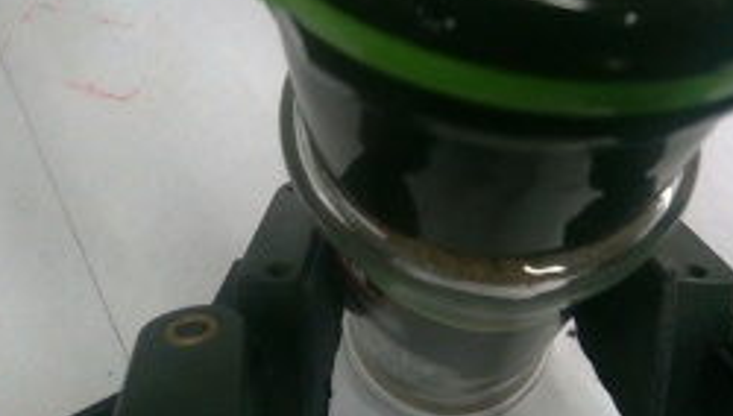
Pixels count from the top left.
Measure how far the spot at pixel column 444, row 391 and the spot at pixel column 564, row 399 are from each other. In cm, please.
about 4.9 centimetres

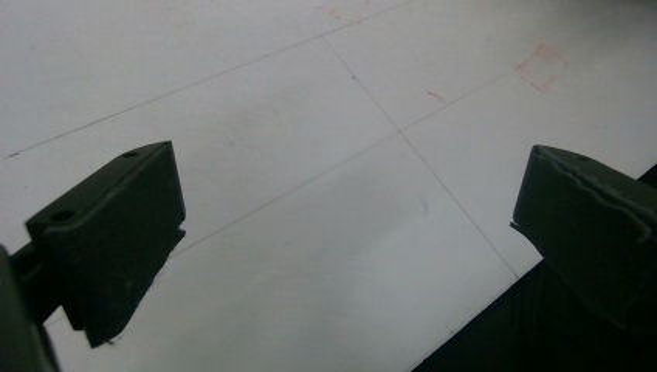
Measure how far the spot at pixel column 178, row 299 and the bare tabletop seen at column 349, row 233 are from each other. In cm, please.
about 9.0 centimetres

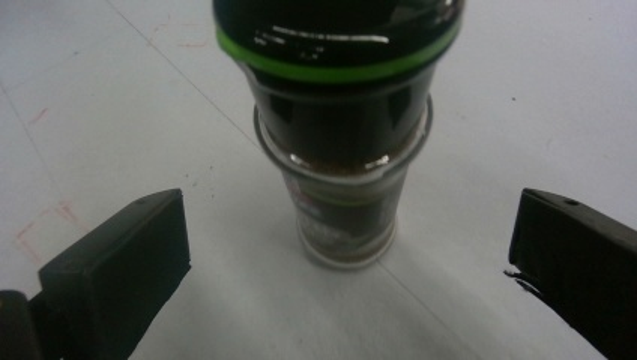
Measure how far the spice jar seen at column 341, row 150 and the spot at pixel column 65, row 95 are from each other. In cm, please.
about 22.1 centimetres

